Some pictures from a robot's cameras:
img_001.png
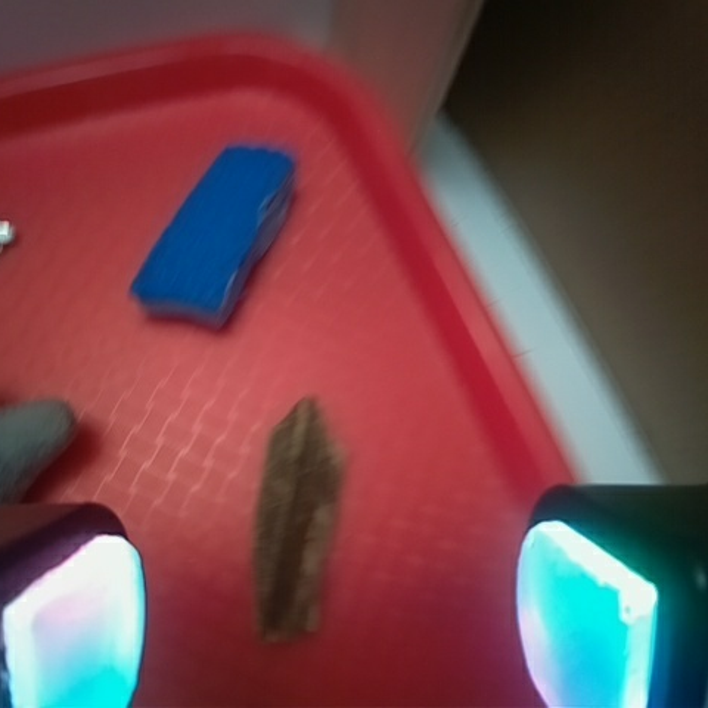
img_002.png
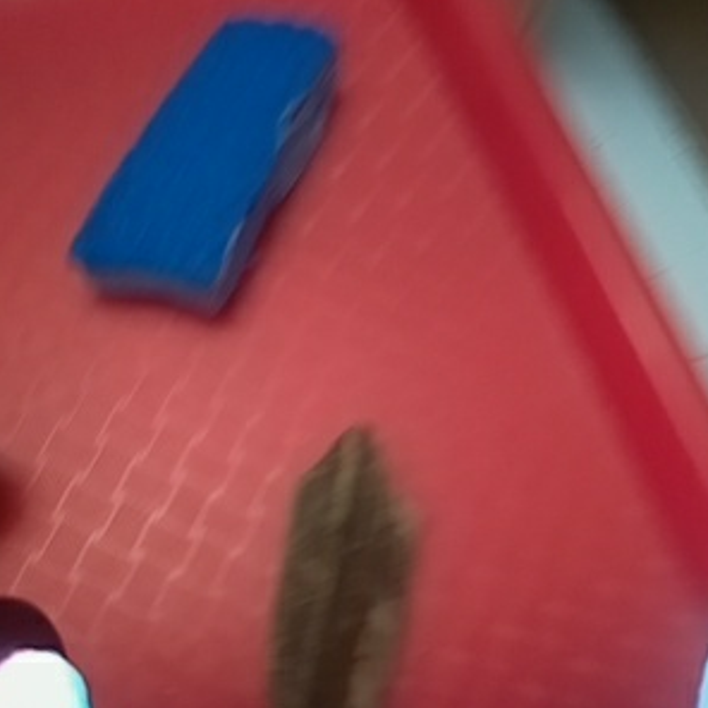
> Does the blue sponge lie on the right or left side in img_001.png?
left
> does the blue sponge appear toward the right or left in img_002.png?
left
